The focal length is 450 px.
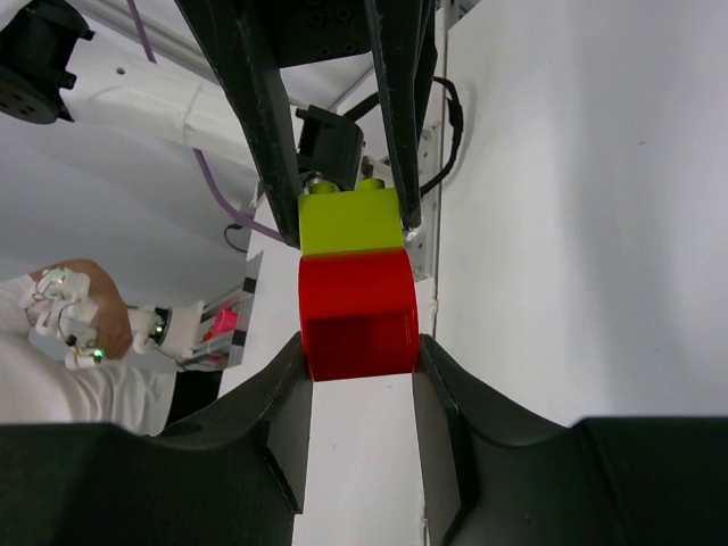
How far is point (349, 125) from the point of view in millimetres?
448

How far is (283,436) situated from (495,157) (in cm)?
41.7

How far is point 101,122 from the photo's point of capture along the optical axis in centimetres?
38.9

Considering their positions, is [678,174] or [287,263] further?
[287,263]

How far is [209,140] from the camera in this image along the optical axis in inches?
15.92

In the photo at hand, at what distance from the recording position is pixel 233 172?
3.813 feet

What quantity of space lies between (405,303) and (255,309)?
775 millimetres

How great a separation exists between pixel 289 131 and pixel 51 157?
4.175 feet

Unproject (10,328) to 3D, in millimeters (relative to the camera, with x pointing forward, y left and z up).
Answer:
(946, 773, -106)

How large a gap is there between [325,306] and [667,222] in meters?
0.27

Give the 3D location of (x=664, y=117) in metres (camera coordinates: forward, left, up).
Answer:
(0.315, -0.208, 0.114)

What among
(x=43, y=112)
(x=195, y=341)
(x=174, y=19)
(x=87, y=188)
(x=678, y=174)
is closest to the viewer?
(x=678, y=174)

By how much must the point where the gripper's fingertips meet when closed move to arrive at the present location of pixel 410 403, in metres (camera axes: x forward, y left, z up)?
(0.288, -0.040, -0.100)

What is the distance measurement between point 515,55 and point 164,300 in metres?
1.74

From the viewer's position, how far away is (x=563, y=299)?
340 millimetres

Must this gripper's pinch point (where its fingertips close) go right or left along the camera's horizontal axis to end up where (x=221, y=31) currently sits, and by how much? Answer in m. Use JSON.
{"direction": "left", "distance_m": 0.038}

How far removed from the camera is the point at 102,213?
135.0cm

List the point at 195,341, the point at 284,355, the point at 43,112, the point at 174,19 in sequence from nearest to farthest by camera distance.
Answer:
the point at 284,355, the point at 43,112, the point at 174,19, the point at 195,341

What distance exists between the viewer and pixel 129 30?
2.128 feet

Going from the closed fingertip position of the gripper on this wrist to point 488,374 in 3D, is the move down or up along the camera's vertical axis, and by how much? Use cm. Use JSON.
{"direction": "down", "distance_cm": 6.0}

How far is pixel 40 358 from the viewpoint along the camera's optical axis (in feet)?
3.21

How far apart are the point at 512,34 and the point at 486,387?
0.50m

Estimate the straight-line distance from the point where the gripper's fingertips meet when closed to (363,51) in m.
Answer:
0.11

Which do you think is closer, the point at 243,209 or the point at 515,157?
the point at 515,157

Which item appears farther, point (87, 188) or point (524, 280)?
point (87, 188)

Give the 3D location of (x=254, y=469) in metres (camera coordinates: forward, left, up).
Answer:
(0.066, 0.017, -0.028)

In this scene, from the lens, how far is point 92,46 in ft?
1.21
